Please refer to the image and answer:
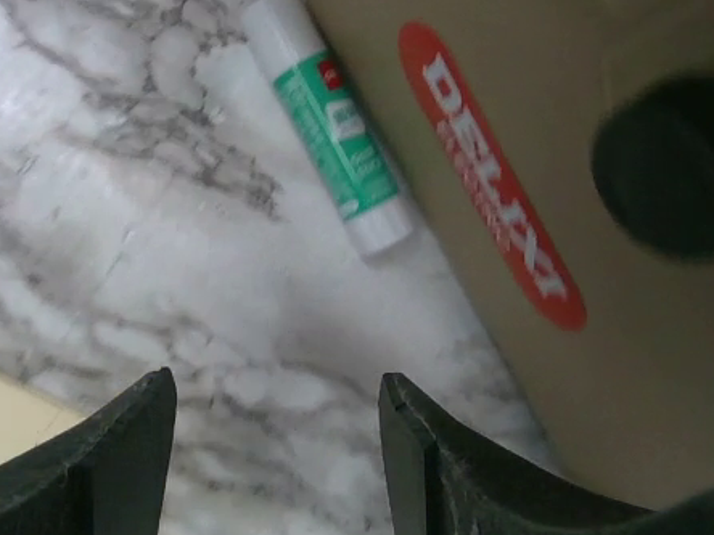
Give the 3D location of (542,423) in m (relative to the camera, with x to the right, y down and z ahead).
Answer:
(0.060, 0.051, 0.208)

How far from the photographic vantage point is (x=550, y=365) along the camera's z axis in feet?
0.571

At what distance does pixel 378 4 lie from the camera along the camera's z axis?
149mm

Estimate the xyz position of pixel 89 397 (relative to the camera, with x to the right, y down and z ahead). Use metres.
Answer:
(-0.084, 0.041, 0.188)

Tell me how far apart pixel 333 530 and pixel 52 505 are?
149 millimetres

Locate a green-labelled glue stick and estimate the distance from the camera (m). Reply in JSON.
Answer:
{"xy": [327, 118], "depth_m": 0.187}

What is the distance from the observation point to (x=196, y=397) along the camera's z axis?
197 millimetres

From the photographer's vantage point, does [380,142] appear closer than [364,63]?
No

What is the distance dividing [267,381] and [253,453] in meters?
0.024

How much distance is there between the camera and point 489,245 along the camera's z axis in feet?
0.547

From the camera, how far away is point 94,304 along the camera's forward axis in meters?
0.189

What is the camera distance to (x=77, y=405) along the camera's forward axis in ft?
0.615

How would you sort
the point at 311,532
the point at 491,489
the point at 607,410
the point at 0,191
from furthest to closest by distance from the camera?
the point at 311,532
the point at 0,191
the point at 607,410
the point at 491,489

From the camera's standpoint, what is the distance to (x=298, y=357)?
20.5 cm

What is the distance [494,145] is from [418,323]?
92 mm

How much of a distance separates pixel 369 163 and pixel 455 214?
0.106ft

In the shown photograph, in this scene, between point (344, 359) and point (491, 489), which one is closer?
point (491, 489)

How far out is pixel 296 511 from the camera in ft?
0.671
